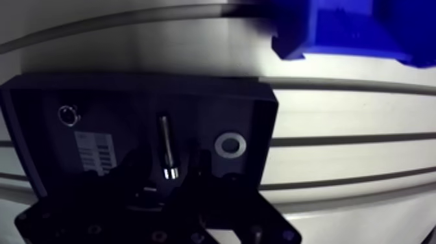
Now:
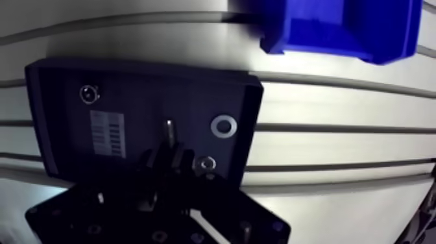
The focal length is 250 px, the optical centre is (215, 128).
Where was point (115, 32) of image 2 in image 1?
[91, 39]
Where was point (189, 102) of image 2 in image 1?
[187, 119]
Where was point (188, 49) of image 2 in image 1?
[181, 54]
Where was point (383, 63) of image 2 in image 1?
[425, 66]
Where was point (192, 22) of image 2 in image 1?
[183, 19]
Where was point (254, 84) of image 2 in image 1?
[267, 98]
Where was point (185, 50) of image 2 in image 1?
[178, 55]
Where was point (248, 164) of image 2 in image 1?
[261, 183]
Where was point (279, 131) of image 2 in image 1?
[297, 146]
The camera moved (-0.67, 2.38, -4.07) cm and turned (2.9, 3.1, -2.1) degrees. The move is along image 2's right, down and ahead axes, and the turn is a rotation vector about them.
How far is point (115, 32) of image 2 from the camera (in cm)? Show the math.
Same point in image 1: (91, 39)
Lens distortion: too large to triangulate
Estimated depth ≈ 19.0 cm
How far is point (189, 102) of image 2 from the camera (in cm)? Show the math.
Same point in image 1: (187, 119)
Lens distortion: small
With the camera's turn undone = (187, 119) rotated by (-2.9, -3.1, 2.1) degrees = (173, 130)
Shift in y = 130 − 102 = 28 px
Pixels from centre = 130 − 128 = 2 px
Depth = (focal length × move down − pixels from centre × move ahead) / shift = (250 × 2.38 − 2 × (-4.07)) / 28 = (595 − (-8.14)) / 28 = 603.14 / 28 = 21.5 cm
